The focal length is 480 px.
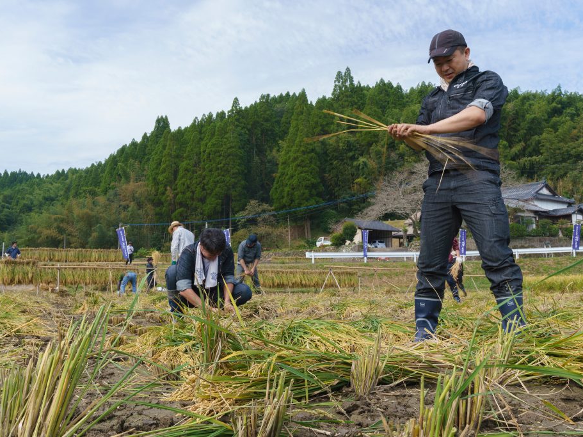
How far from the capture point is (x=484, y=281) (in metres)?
16.6

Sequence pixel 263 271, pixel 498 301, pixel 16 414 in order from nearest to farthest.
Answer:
pixel 16 414, pixel 498 301, pixel 263 271

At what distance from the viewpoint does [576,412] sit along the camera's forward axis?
1366mm

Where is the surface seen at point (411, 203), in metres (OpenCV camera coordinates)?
(8.99, -1.11, 36.03)

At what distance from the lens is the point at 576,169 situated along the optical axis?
1871 inches

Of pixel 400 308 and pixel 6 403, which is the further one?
pixel 400 308

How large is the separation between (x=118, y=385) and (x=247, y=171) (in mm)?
53044

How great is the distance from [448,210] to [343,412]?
1341 mm

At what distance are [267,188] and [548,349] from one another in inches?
2137

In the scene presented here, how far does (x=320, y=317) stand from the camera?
2857 mm

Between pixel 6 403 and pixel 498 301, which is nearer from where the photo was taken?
pixel 6 403

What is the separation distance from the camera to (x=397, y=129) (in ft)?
7.66

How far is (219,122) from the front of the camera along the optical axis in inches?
1978

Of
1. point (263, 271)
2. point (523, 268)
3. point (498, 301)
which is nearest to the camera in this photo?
point (498, 301)

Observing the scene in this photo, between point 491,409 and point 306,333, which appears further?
point 306,333

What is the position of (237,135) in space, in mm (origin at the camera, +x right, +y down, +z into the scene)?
(-5982, -9190, 53426)

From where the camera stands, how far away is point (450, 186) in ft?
7.81

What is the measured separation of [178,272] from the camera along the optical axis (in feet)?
11.3

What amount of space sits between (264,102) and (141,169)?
1811 centimetres

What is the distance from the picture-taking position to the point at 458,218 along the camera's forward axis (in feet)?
8.24

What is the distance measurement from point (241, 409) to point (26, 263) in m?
12.5

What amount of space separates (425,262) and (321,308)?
4.95 ft

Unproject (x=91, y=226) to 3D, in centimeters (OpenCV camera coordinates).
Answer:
(-2003, 83, 4807)
